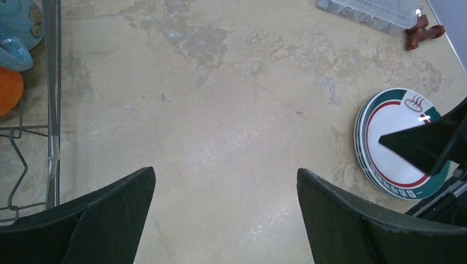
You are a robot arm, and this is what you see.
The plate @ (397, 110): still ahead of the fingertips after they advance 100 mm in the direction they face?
Yes.

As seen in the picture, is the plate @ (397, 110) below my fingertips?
No.

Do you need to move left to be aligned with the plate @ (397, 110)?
No.

